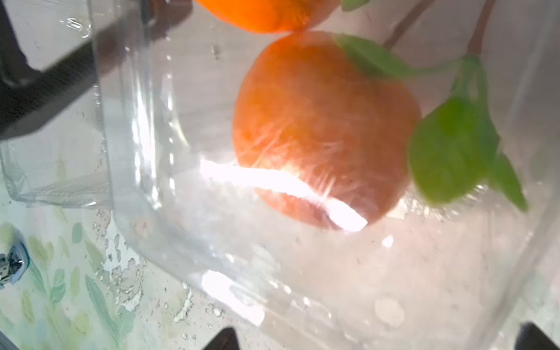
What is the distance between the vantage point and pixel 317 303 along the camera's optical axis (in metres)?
0.205

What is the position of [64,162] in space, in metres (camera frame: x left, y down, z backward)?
(0.187, -0.014, -0.375)

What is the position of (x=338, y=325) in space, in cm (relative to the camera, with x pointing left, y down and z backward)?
(-3.5, 7.8, -19.8)

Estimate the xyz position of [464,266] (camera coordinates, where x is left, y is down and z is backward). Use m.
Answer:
(-0.082, 0.039, -0.143)

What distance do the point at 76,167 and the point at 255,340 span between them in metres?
0.224

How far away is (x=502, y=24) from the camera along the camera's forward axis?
11.3cm

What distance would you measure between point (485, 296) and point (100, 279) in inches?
13.27

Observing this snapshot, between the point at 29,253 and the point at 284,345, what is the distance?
355mm

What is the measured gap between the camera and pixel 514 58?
11.2 centimetres

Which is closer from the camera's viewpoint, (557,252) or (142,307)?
(557,252)

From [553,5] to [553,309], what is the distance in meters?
0.112

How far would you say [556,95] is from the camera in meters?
0.106

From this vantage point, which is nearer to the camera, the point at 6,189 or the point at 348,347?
the point at 348,347

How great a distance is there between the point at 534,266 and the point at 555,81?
0.070 meters

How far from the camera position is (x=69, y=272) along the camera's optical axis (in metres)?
0.410

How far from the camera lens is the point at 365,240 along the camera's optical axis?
175mm

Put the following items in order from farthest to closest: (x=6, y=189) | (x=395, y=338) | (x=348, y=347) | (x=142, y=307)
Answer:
(x=6, y=189) → (x=142, y=307) → (x=348, y=347) → (x=395, y=338)

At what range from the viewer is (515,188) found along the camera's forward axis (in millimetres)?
122

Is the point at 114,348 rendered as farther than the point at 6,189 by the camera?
No

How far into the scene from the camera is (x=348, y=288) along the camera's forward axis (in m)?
0.189

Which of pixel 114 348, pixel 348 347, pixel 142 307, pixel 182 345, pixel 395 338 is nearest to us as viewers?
pixel 395 338

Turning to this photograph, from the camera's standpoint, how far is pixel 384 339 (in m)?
0.180

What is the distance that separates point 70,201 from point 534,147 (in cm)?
38.8
